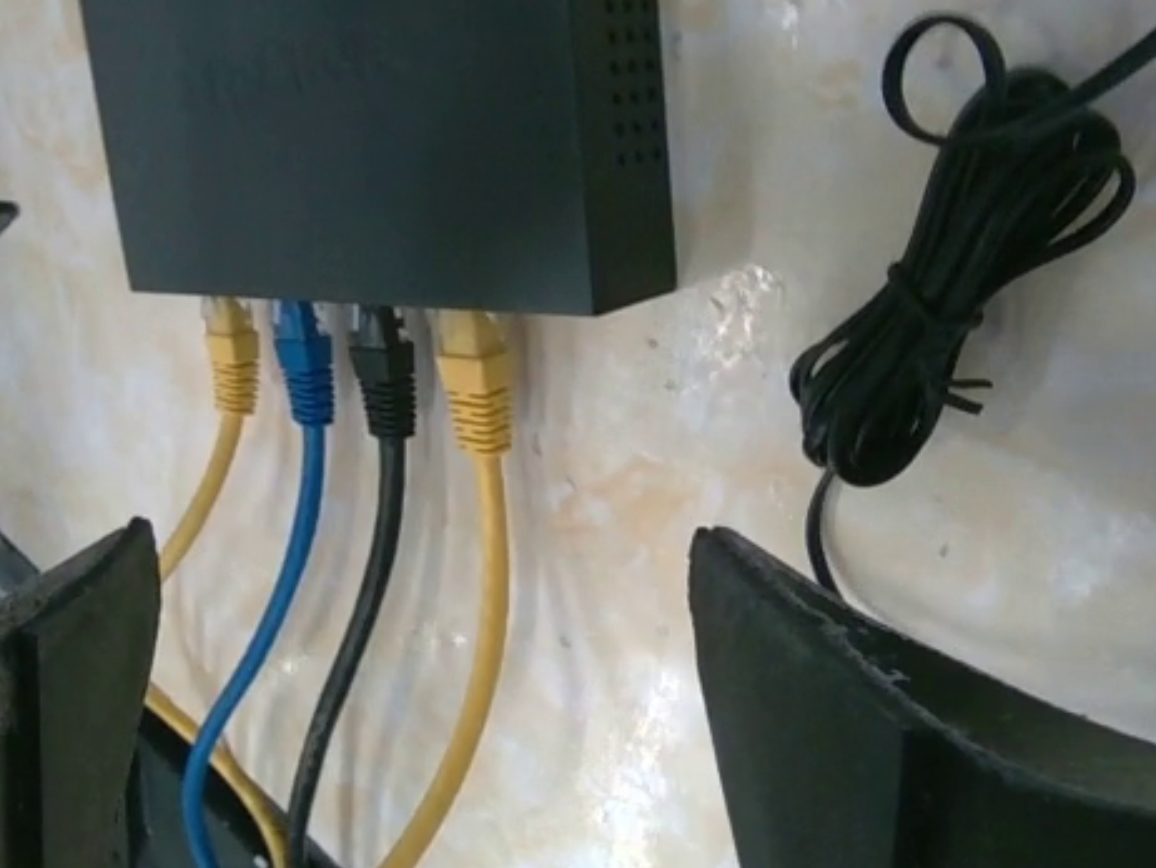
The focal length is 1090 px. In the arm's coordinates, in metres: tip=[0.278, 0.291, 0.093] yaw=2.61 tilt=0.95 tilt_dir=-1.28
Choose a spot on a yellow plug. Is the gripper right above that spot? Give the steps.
Yellow plug: pixel (470, 334)
Going straight down, the gripper lands at: (724, 431)
Error right in the image ≈ -0.048 m
Error up in the image ≈ 0.012 m
Image right, in the arm's axes = (cos(yaw), sin(yaw)) = (cos(2.61), sin(2.61)) = (-0.862, 0.507)
Image up, in the arm's axes = (-sin(yaw), cos(yaw)) = (-0.507, -0.862)
Move = error right × image right + error up × image up = -0.048 × (-0.862, 0.507) + 0.012 × (-0.507, -0.862) = (0.035, -0.035) m
New position = tip + move = (0.278, 0.291) + (0.035, -0.035) = (0.313, 0.256) m
Length of the move = √(0.035² + (-0.035)²) = 0.049 m
Lined up (within 0.02 m)? 0.049 ≥ 0.02, so no
